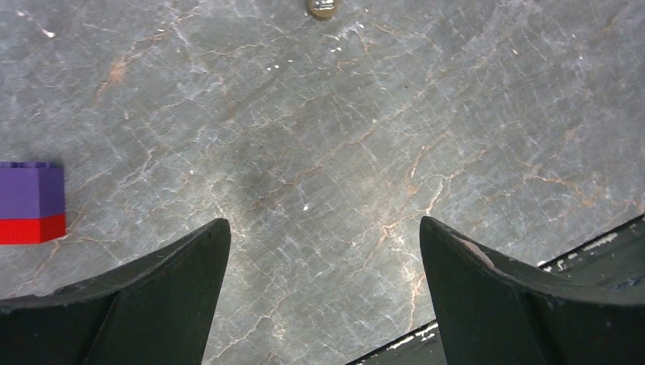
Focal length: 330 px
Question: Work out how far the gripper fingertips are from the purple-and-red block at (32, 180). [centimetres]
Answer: 23.7

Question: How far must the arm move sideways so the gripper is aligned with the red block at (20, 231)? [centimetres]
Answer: left by 22.5

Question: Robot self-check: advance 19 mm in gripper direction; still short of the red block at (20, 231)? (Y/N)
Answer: Y

